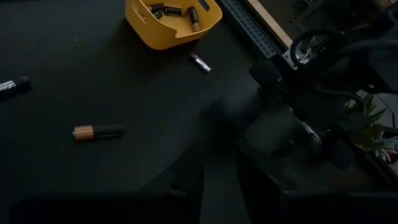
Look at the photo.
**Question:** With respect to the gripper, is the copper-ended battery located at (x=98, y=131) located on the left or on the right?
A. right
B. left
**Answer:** B

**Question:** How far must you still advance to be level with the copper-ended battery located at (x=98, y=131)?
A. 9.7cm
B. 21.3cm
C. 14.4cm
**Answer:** A

